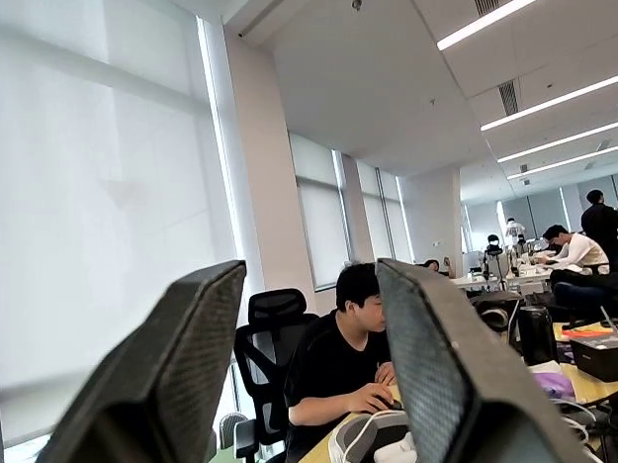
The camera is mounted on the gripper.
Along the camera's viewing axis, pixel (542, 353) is 87.8 cm out.
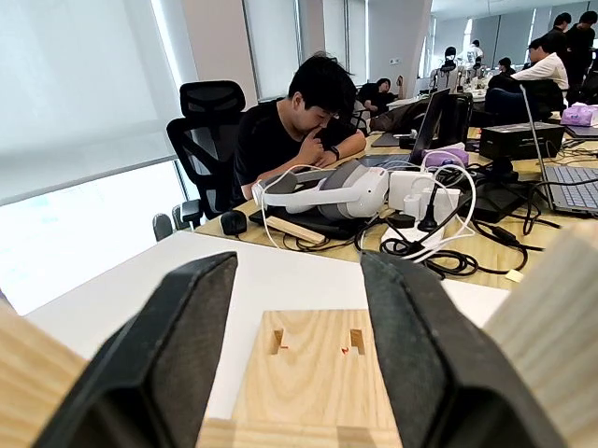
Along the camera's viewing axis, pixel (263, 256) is 53.0 cm out.
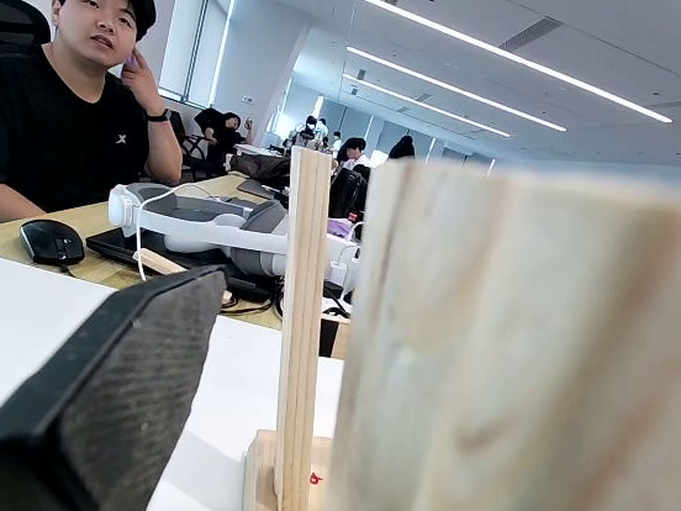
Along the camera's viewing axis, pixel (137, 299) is 6.6 cm out.
